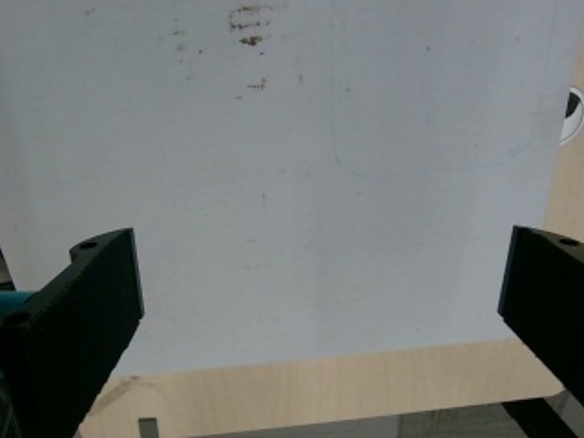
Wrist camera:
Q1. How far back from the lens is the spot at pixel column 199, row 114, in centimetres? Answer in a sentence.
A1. The camera is separated from the spot at pixel column 199, row 114 by 31.3 cm.

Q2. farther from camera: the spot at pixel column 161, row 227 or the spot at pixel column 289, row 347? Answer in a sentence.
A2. Of the pair the spot at pixel column 161, row 227 and the spot at pixel column 289, row 347, the one farther out is the spot at pixel column 289, row 347.

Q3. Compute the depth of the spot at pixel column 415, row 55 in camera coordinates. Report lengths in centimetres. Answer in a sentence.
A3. From where the picture was taken, the spot at pixel column 415, row 55 is about 31.5 cm away.

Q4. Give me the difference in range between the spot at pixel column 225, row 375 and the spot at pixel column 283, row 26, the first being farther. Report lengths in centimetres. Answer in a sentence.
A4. The depth gap between the spot at pixel column 283, row 26 and the farther spot at pixel column 225, row 375 is 14.4 cm.

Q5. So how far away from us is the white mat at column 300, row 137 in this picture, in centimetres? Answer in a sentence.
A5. The white mat at column 300, row 137 sits 32.9 cm from the camera.

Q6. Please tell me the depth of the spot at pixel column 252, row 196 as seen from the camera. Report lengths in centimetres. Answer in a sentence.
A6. The spot at pixel column 252, row 196 sits 34.3 cm from the camera.

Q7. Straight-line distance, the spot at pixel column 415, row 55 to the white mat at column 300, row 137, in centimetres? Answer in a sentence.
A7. A straight line from the spot at pixel column 415, row 55 to the white mat at column 300, row 137 would be 11.0 cm long.

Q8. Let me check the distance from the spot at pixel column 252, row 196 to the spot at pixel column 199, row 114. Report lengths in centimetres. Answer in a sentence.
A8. The direct distance between the spot at pixel column 252, row 196 and the spot at pixel column 199, row 114 works out to 8.1 cm.

